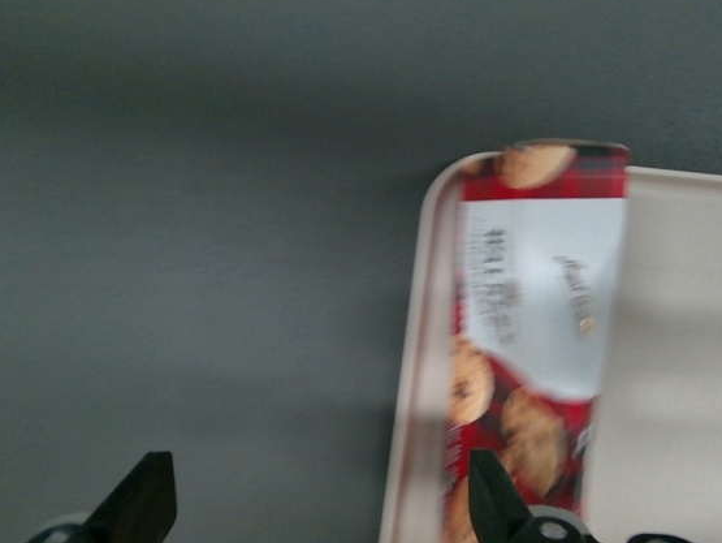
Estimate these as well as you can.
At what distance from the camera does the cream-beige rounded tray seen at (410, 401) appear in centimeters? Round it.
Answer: 28 centimeters
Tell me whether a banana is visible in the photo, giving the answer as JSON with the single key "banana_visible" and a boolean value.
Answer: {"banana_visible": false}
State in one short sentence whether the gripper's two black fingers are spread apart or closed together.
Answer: The gripper's fingers are spread apart.
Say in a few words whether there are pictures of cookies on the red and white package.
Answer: Yes, there are.
